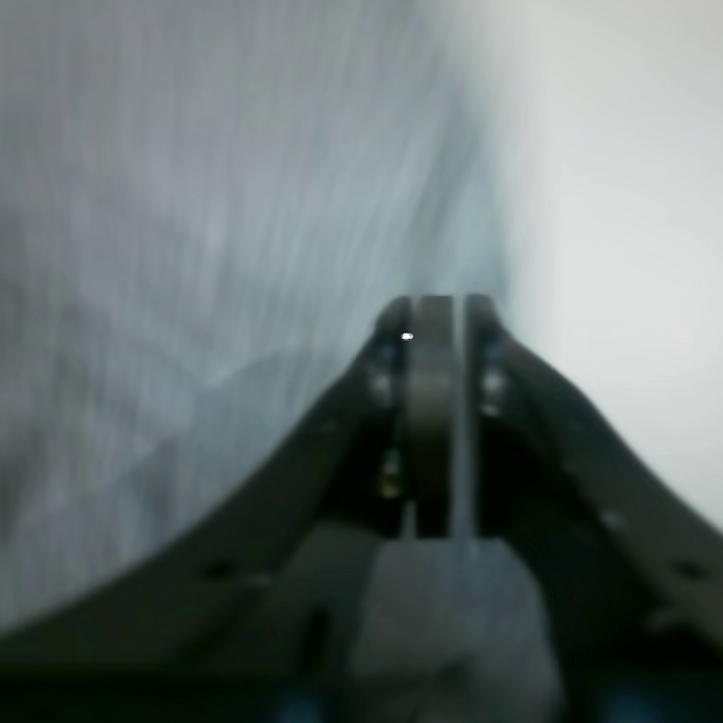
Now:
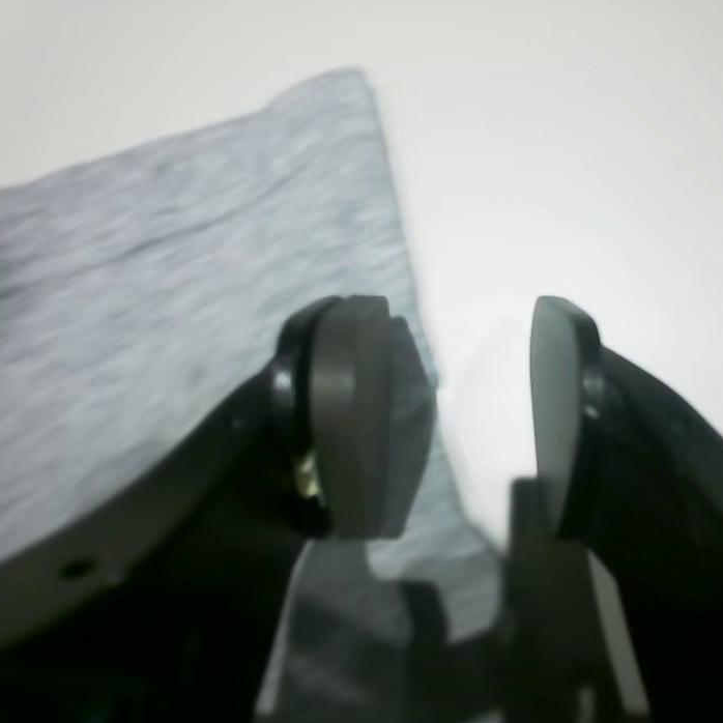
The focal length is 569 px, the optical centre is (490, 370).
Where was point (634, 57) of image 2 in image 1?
out of view
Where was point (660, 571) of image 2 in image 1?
on the gripper
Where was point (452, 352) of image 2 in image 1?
out of view
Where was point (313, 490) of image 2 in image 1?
on the gripper
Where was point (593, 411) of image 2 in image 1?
on the gripper
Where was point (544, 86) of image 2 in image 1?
out of view
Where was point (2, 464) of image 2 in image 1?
out of view
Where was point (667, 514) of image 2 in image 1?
on the gripper
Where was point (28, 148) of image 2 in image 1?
out of view
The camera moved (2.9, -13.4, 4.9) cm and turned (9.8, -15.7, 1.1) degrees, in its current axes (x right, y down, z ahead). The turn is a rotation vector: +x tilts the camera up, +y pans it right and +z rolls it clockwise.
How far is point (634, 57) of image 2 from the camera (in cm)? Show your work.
In image 1: out of view, so can't triangulate
Depth by eye ≈ 13.2 cm
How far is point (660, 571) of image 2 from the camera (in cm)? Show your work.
In image 1: it moves with the camera, so can't triangulate
Depth by eye ≈ 7.2 cm
